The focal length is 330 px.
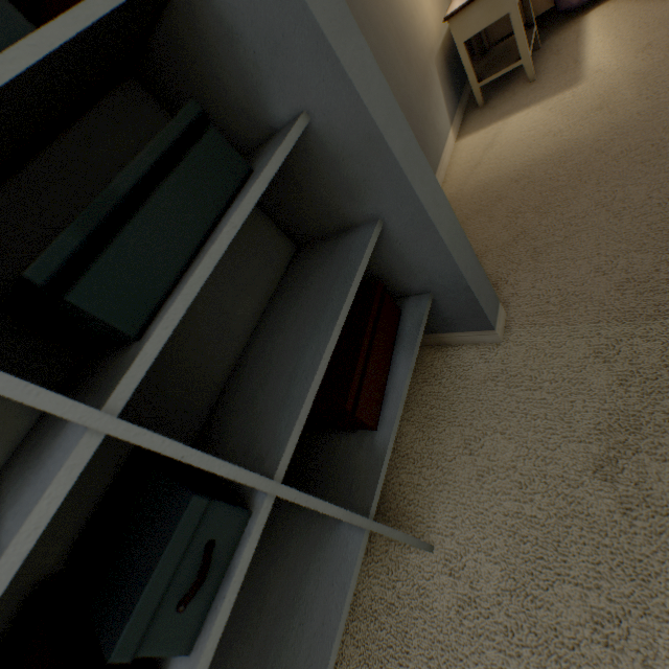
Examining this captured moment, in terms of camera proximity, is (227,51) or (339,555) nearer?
(227,51)

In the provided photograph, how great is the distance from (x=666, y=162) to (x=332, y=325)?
1.35m

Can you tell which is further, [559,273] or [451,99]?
[451,99]

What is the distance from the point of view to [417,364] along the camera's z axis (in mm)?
1329

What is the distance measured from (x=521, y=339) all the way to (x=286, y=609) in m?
1.02

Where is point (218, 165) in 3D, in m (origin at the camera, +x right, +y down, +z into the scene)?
(-0.21, -0.31, 0.61)

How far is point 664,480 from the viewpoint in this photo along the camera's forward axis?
739 mm

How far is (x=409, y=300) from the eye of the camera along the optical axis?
3.59 feet

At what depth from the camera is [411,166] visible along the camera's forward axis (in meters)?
0.76

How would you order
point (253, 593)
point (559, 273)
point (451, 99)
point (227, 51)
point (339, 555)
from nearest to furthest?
point (227, 51) < point (339, 555) < point (253, 593) < point (559, 273) < point (451, 99)

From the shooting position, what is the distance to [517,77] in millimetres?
2074

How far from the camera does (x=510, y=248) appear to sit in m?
1.37

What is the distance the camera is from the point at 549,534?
806mm

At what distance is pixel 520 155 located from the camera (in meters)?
1.65

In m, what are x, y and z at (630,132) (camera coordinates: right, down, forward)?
(1.17, -0.80, 1.32)

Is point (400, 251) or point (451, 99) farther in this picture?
point (451, 99)

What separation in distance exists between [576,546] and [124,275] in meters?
1.07

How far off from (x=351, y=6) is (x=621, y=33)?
1.42 meters

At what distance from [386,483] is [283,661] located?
542mm

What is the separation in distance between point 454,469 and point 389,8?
2.08 m

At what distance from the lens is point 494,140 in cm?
185

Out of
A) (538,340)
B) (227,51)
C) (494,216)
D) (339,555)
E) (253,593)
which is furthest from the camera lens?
(494,216)

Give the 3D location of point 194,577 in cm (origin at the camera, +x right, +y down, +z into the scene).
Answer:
(-21, 37, 50)
